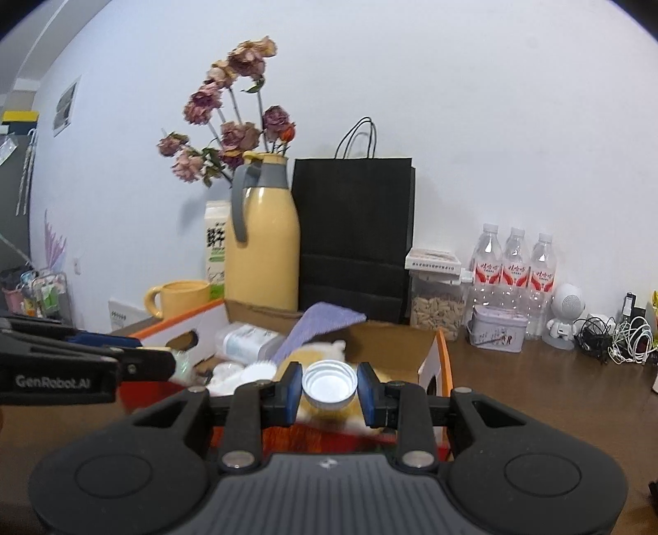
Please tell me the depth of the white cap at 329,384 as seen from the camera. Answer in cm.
13.3
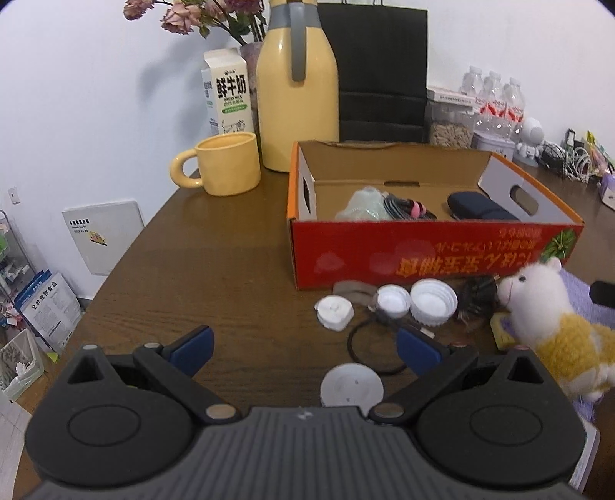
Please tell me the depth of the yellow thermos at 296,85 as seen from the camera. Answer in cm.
37.5
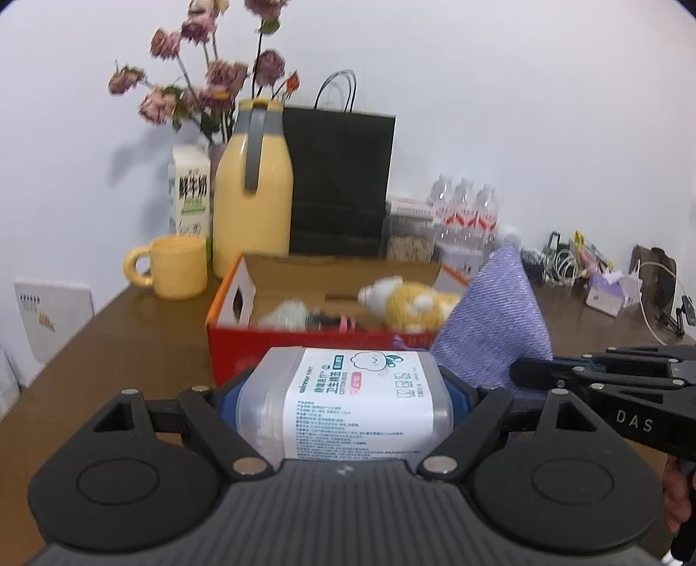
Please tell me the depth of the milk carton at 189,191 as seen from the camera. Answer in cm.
54.6
